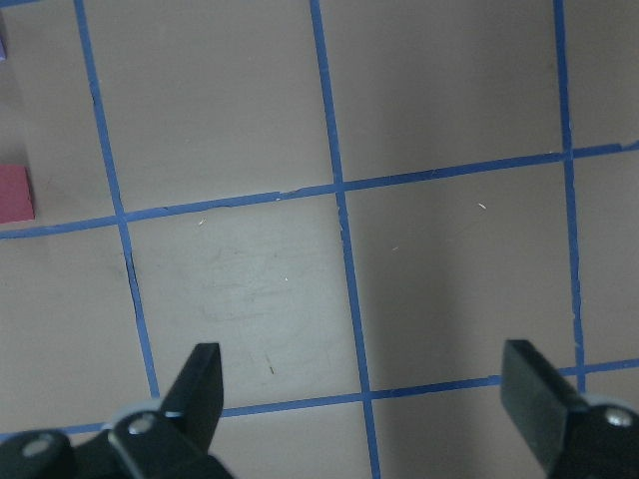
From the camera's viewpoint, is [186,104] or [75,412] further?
[75,412]

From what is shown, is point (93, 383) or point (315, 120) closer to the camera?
point (315, 120)

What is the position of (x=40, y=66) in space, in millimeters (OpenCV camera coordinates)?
(-301, -180, 486)

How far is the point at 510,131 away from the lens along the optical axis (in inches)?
19.04

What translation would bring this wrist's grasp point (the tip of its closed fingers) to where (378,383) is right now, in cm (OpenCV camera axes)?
(4.6, 12.6, 36.8)

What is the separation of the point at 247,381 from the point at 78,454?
451 millimetres

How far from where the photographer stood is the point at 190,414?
11.1 cm

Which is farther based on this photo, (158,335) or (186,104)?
(158,335)

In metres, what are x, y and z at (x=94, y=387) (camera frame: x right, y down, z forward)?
(-0.269, 0.173, 0.536)

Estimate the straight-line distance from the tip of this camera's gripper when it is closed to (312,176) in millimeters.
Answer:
353

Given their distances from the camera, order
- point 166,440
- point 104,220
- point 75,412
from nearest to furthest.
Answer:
1. point 166,440
2. point 104,220
3. point 75,412

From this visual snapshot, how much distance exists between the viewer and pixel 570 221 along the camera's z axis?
49.5 cm

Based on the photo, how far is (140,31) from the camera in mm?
479

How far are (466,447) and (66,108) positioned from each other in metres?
0.578

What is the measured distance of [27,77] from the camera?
48.8cm

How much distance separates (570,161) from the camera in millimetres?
487

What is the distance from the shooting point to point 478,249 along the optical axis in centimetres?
50.2

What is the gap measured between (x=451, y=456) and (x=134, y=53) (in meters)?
0.563

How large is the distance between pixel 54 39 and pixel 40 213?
183 mm

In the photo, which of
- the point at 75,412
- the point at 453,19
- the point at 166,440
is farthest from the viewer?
the point at 75,412

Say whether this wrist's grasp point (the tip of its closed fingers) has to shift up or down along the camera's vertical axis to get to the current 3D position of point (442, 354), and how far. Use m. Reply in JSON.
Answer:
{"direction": "down", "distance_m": 0.092}

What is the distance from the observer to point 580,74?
1.556ft

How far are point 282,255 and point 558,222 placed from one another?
0.298 meters

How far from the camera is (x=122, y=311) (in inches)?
20.56

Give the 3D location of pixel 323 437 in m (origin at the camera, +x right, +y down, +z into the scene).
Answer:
(-0.004, 0.230, 0.538)

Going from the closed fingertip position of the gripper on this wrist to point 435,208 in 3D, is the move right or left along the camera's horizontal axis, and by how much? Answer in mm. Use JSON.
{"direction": "right", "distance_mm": 104}

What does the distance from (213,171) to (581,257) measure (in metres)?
0.406
